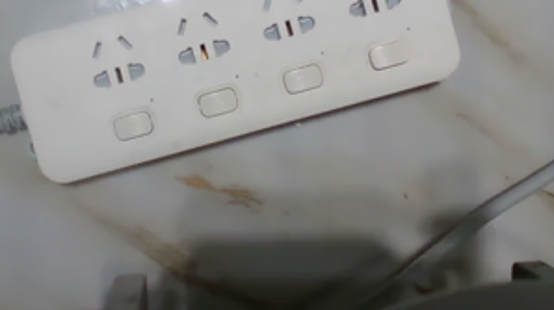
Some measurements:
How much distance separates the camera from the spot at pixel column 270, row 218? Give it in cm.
43.6cm
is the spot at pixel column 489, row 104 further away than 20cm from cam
yes
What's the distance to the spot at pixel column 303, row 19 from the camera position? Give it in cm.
40.0cm
